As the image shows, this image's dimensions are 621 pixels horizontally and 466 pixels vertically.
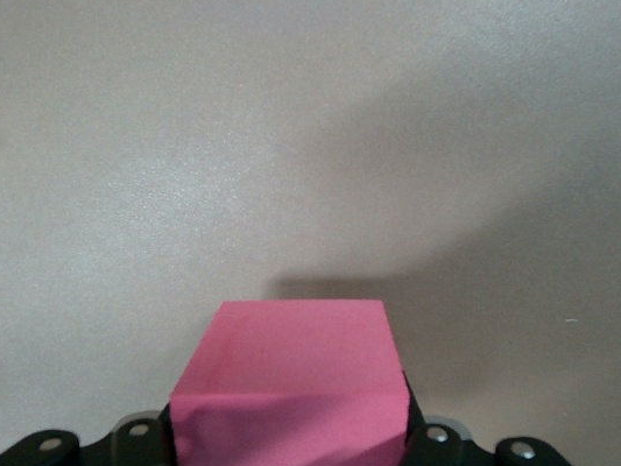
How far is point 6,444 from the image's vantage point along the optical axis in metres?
0.224

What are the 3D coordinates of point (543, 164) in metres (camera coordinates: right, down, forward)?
(0.097, -0.028, 0.184)

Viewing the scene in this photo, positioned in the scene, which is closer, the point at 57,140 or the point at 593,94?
the point at 593,94

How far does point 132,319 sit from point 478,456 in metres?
0.158

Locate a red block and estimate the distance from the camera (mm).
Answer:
(288, 402), 112 mm

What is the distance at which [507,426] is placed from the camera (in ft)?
0.663

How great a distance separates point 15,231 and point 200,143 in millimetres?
95

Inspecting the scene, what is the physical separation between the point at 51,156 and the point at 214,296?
9.4 cm

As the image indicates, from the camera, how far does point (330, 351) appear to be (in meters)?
0.132

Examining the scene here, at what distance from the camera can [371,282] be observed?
0.197 m

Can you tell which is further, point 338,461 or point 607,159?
point 607,159

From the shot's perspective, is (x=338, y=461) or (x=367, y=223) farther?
(x=367, y=223)

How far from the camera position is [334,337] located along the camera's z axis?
0.140 meters

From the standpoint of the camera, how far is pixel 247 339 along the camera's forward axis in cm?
14.0

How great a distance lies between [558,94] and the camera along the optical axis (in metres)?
0.179

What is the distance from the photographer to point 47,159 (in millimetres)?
200

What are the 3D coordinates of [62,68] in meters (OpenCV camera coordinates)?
(-0.105, -0.070, 0.194)

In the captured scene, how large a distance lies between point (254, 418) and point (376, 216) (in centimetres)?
10.5
